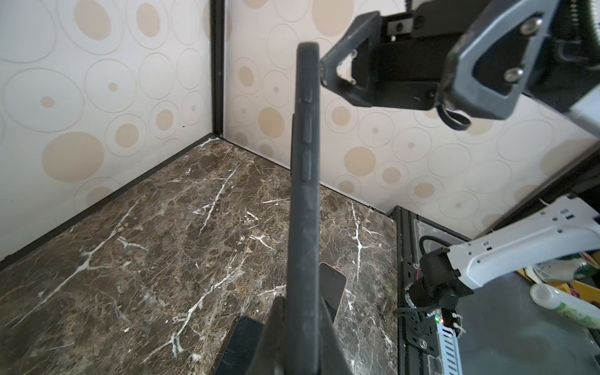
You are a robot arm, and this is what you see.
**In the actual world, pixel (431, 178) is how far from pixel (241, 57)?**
about 69.5 centimeters

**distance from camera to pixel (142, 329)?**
about 34.7 centimeters

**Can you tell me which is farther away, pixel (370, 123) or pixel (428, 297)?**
pixel (370, 123)

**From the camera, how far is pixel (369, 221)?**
about 65.2 centimeters

